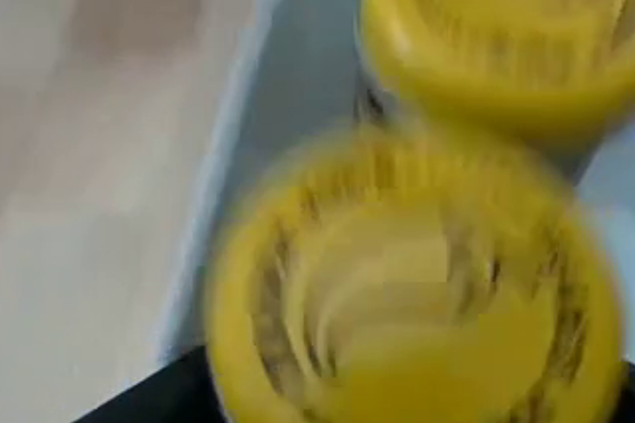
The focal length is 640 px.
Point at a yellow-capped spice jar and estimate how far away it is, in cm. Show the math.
Position in the image: (413, 304)
Edges: (207, 337), (620, 322)
Size in pixels = √((620 - 207)² + (337 - 322)²) = 413 px
True size ≈ 4.6 cm
Depth = focal length · true size / size in pixels = 640 · 4.6 / 413 = 7.1 cm
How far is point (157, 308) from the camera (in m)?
0.192
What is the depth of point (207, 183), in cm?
20.9
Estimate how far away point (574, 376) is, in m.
0.068
